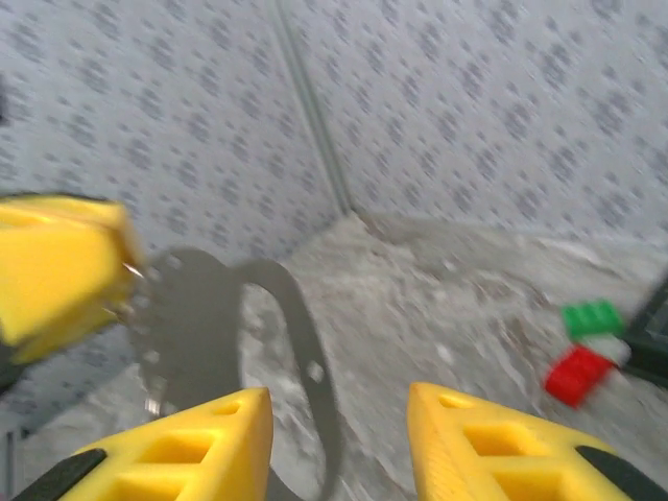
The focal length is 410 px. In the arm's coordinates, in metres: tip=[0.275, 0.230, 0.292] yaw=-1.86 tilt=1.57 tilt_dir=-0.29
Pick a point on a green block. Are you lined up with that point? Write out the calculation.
Green block: pixel (592, 316)
Going straight down, the gripper lands: below the picture
Offset right in the picture: about 0.194 m
Offset up in the picture: about 0.276 m
Picture right, in the arm's axes = (cos(yaw), sin(yaw)) = (cos(-1.86), sin(-1.86)) = (-0.285, -0.958)
Picture up, in the arm's axes = (-sin(yaw), cos(yaw)) = (0.958, -0.285)
Move = offset right * picture right + offset up * picture up = 0.194 * (-0.285, -0.958) + 0.276 * (0.958, -0.285) = (0.209, -0.265) m
Goal = tip + move = (0.275, 0.230) + (0.209, -0.265) = (0.484, -0.035) m
Distance to move = sqrt(0.209^2 + (-0.265)^2) = 0.337 m
Lined up (within 0.02 m)? 0.337 >= 0.02, so no
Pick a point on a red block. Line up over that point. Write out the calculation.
Red block: pixel (579, 374)
Going straight down, the gripper lands: below the picture
Offset right in the picture: about 0.147 m
Offset up in the picture: about 0.211 m
Picture right, in the arm's axes = (cos(yaw), sin(yaw)) = (cos(-1.86), sin(-1.86)) = (-0.285, -0.958)
Picture up, in the arm's axes = (-sin(yaw), cos(yaw)) = (0.958, -0.285)
Move = offset right * picture right + offset up * picture up = 0.147 * (-0.285, -0.958) + 0.211 * (0.958, -0.285) = (0.160, -0.201) m
Goal = tip + move = (0.275, 0.230) + (0.160, -0.201) = (0.435, 0.029) m
Distance to move = sqrt(0.160^2 + (-0.201)^2) = 0.257 m
Lined up before the move (within 0.02 m)? 0.257 >= 0.02, so no
